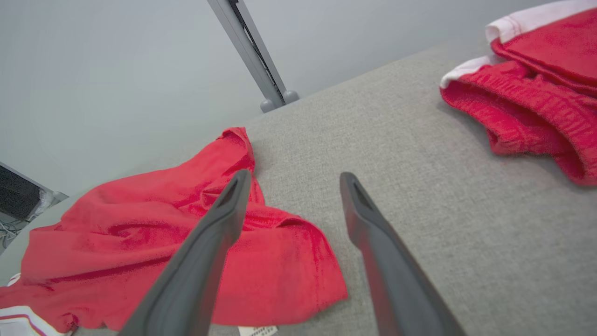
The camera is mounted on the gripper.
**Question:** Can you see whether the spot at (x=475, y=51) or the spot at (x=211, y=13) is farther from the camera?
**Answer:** spot at (x=211, y=13)

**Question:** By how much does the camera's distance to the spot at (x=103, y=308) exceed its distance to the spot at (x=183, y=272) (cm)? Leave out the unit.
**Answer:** 12.9

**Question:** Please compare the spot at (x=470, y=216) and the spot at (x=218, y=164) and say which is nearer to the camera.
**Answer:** spot at (x=470, y=216)

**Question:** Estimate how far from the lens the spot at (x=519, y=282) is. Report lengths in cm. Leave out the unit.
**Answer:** 11.3

